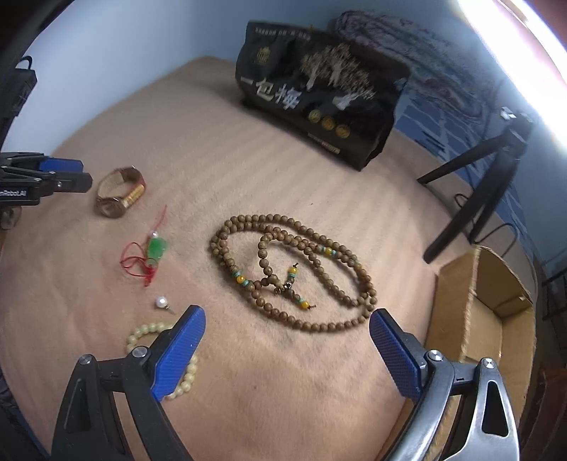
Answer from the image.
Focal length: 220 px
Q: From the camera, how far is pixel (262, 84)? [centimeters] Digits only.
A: 23.9
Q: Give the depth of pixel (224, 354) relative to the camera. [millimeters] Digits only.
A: 140
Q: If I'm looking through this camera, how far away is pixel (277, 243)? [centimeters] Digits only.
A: 18.7
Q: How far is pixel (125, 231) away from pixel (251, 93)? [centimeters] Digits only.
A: 24.9
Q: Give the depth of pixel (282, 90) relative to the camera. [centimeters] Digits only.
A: 23.0
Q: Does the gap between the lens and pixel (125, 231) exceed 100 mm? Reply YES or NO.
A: YES
